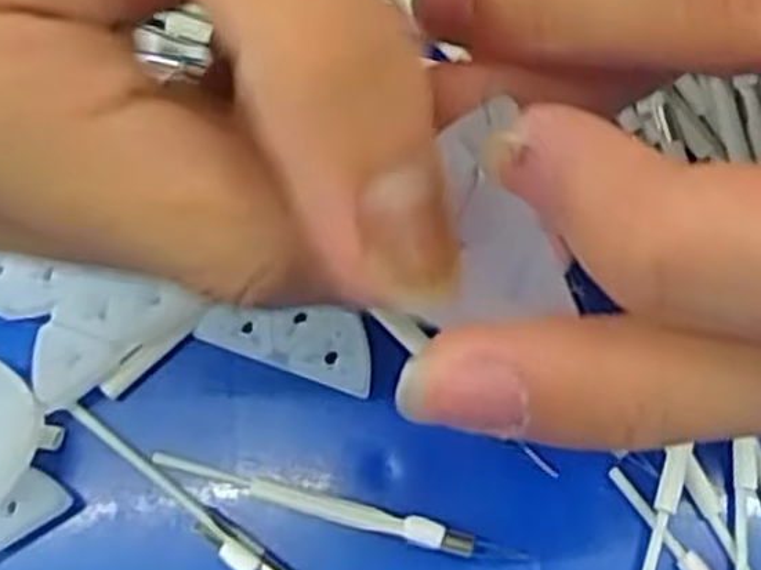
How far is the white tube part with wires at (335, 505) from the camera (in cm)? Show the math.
Edges: (152, 459), (520, 558)
True span ≈ 7.8 cm
Span in pixels = √((520 − 152)² + (558 − 459)²) = 381 px
Focal length ≈ 1020 px
Distance from the camera = focal length × true span / span in pixels = 1020 × 7.8 / 381 = 20.9 cm
